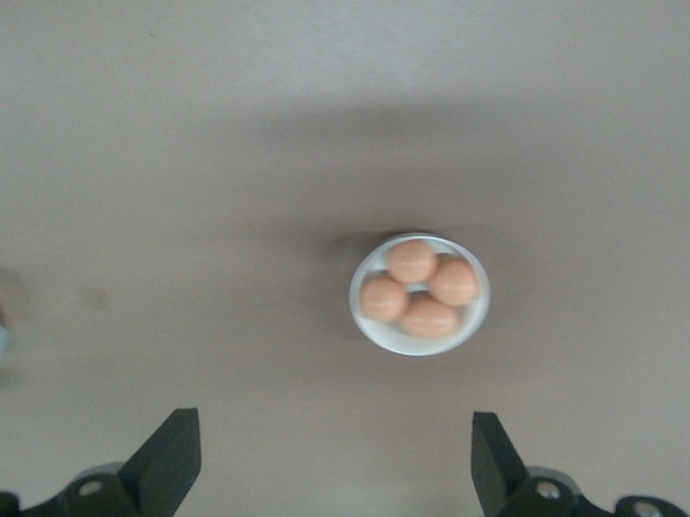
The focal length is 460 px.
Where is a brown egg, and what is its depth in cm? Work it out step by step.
Location: (412, 258)
Endpoints: (387, 262), (436, 262)
Size in pixels = 436 − 387 = 49 px
True size ≈ 4.2 cm
Distance = focal length × true size ÷ size in pixels = 460 × 4.2 ÷ 49 = 39.4 cm
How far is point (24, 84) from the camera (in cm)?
38.9
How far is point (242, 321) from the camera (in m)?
0.47
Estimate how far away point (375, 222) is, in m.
0.44
